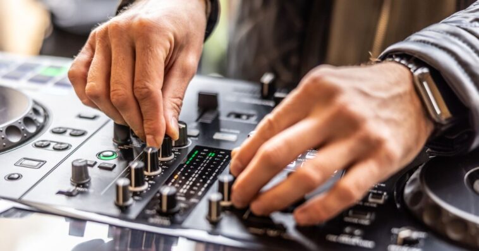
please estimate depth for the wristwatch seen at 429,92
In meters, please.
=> 0.507
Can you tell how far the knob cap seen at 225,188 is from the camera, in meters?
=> 0.493
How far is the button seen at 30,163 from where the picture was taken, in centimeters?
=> 54.9
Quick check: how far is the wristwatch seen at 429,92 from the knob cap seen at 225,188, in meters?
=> 0.136
